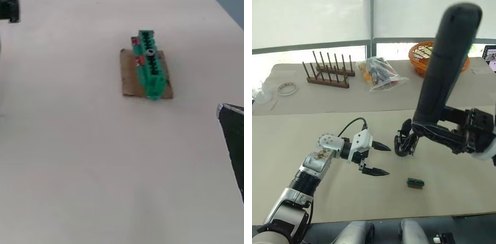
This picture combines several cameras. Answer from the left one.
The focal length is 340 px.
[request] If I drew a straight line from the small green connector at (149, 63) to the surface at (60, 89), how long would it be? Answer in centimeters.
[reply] Around 5 centimeters
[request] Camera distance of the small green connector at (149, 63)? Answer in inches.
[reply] Around 7 inches
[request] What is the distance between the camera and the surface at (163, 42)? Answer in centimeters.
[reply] Around 22 centimeters
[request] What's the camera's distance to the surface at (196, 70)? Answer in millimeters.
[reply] Around 210 millimeters
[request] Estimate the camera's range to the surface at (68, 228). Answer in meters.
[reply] Around 0.14 meters
